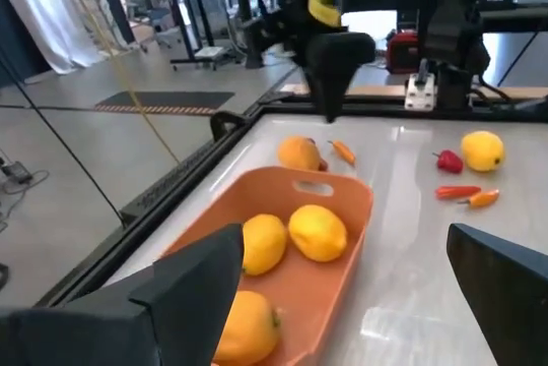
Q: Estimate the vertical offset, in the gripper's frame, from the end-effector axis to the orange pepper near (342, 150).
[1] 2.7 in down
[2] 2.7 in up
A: 1
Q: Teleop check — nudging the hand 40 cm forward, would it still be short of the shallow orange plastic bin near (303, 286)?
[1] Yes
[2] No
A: 2
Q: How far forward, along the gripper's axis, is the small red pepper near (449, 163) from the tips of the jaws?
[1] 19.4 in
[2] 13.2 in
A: 2
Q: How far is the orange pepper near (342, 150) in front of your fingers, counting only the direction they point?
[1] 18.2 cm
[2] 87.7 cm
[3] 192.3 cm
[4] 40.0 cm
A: 4
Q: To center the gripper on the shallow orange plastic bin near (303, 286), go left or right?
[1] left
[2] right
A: 1
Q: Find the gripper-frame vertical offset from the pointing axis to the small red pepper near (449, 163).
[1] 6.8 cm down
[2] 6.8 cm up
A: 1
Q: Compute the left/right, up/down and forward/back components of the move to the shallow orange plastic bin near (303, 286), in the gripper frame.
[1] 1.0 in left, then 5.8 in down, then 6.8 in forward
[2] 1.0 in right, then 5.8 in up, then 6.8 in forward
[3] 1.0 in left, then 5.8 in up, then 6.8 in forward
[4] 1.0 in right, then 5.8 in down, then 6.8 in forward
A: 1
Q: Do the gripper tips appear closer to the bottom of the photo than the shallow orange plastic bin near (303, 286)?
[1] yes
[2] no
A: 2
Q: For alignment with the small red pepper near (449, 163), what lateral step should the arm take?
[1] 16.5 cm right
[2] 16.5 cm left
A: 1
